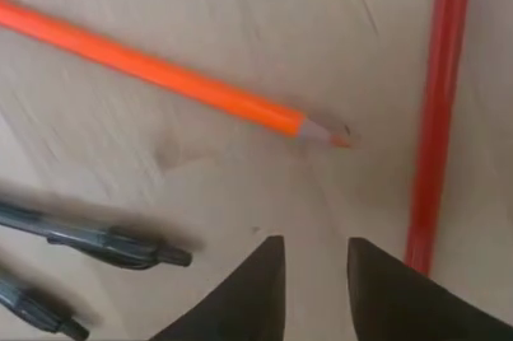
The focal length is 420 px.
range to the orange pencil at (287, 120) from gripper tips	0.039 metres
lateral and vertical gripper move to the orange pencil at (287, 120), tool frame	0.009 metres left, 0.033 metres up
